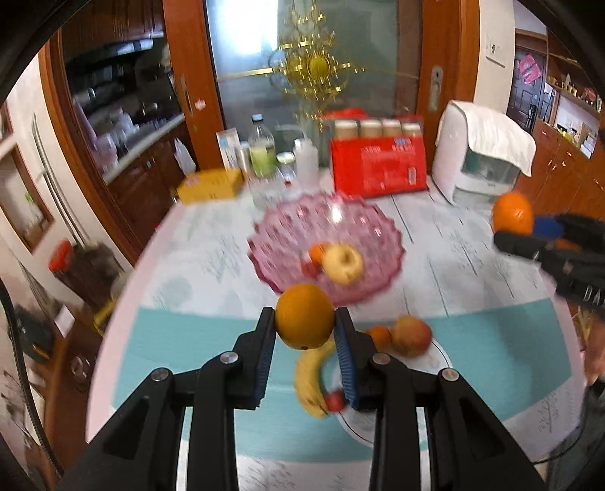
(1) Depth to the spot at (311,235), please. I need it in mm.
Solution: 492 millimeters
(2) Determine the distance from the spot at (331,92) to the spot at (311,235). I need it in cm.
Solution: 43.5 centimeters
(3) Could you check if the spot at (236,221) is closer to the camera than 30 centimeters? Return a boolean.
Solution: false
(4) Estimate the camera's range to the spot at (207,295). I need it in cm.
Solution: 41.8 centimeters
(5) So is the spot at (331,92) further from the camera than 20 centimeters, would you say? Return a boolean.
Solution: true
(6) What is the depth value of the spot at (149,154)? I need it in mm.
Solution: 1257 millimeters
